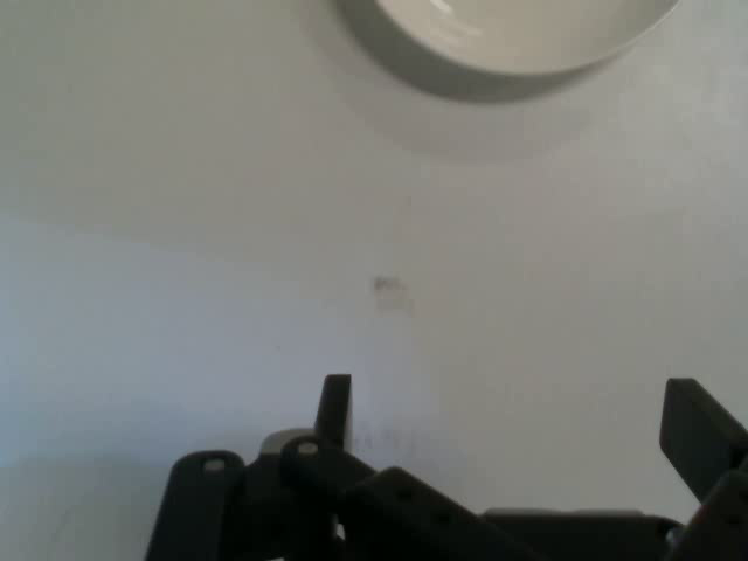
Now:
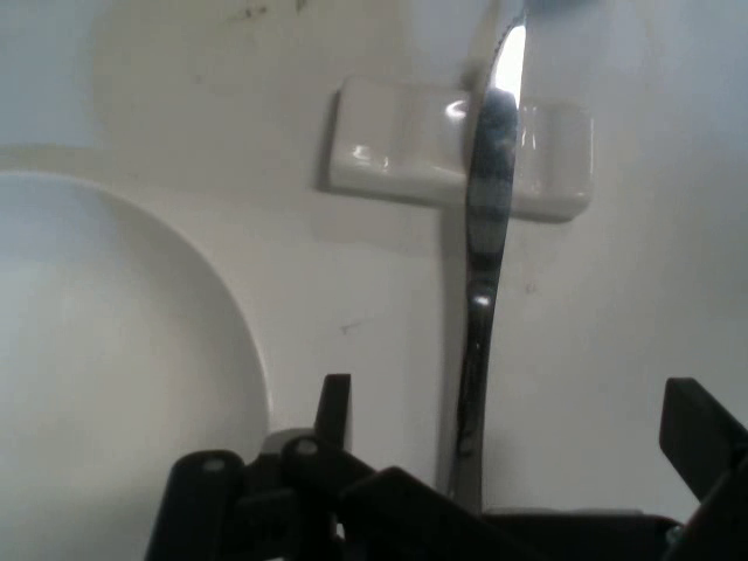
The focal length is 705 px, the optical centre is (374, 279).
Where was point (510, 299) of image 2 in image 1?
out of view
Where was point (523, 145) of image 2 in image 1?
out of view
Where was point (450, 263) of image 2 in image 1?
out of view
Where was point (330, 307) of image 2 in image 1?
out of view
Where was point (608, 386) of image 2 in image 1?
out of view
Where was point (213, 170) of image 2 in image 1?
out of view
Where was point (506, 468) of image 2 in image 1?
out of view
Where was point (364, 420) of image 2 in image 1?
out of view
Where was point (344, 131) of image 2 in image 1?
out of view
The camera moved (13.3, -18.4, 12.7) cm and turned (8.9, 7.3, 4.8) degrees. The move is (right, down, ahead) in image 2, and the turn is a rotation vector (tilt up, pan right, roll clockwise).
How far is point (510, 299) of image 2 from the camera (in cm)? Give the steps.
Match in image 1: out of view, so can't triangulate
Depth ≈ 28.4 cm
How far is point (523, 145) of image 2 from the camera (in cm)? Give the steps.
Match in image 1: out of view, so can't triangulate
Depth ≈ 27.4 cm
